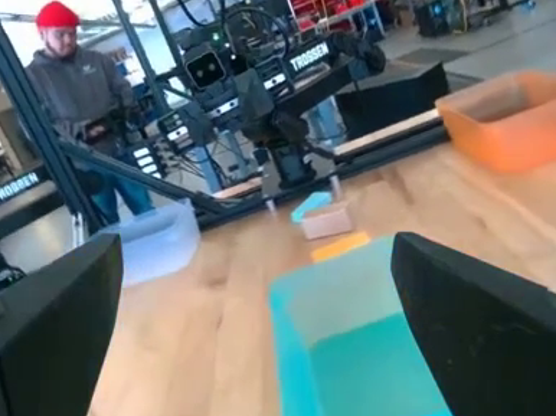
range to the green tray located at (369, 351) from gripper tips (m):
0.31
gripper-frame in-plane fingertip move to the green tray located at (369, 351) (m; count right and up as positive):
[0.11, -0.21]
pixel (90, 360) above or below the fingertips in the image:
below
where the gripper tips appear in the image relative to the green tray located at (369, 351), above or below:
above
